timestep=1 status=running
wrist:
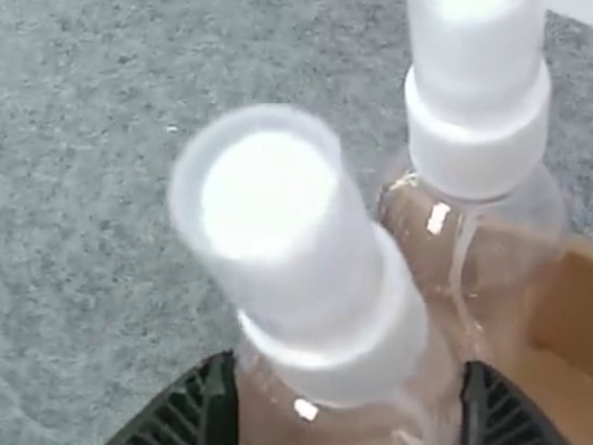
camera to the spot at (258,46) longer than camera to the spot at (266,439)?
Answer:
Yes.
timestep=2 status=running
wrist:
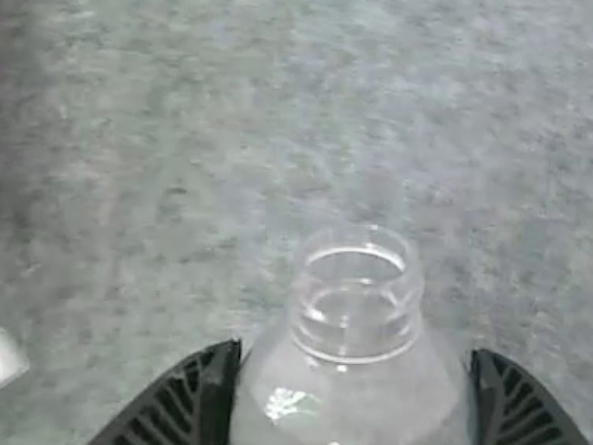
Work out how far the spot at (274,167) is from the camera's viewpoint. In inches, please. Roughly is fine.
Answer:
Roughly 11 in.
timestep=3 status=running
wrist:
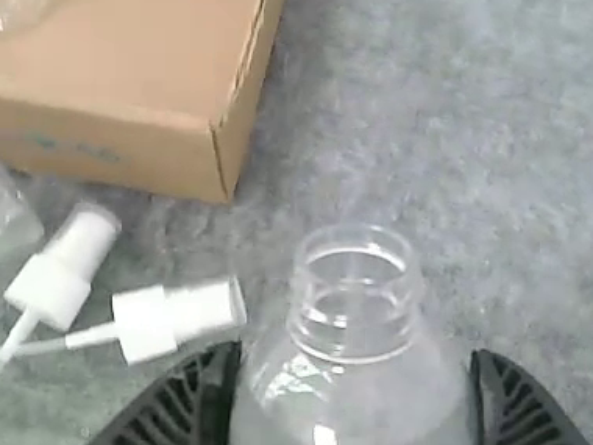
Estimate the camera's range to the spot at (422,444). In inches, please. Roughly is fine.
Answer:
4 in.
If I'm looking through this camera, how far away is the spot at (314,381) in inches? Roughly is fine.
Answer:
Depth: 4 in.
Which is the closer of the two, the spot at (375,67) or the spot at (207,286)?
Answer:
Going with the spot at (207,286).
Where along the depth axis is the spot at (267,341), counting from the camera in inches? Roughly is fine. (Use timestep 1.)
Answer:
Its depth is about 3 in.
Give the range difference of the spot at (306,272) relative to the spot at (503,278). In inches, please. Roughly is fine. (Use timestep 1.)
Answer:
That's about -3 in.
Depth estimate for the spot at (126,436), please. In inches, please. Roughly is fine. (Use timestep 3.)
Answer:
Roughly 4 in from the viewpoint.
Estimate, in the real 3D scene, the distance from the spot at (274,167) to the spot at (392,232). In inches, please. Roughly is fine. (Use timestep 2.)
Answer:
Roughly 2 in.
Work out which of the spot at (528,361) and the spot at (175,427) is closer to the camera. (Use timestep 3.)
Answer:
Looks like the spot at (175,427).
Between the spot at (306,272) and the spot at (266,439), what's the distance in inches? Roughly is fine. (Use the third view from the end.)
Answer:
It comes to 2 in.
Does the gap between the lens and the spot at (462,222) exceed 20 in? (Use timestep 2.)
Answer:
No.
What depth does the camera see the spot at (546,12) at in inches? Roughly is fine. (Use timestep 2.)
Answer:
Somewhere near 12 in.
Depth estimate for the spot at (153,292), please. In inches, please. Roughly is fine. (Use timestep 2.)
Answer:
It's 10 in away.
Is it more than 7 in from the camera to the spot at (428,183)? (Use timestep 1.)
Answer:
No.
